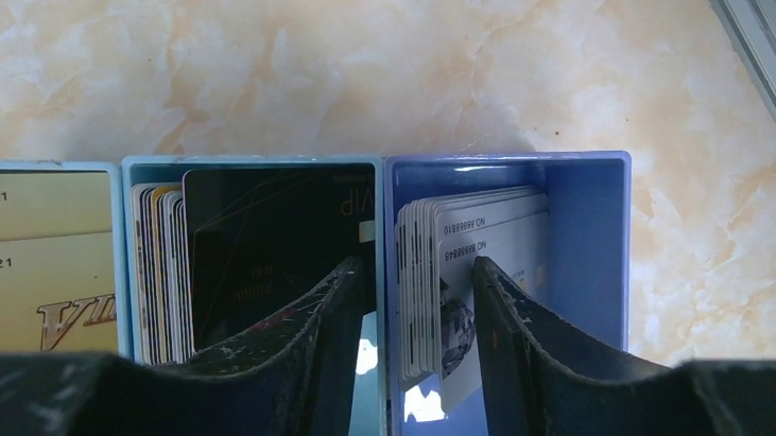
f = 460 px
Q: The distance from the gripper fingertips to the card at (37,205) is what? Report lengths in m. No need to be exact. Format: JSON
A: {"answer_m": 0.12}
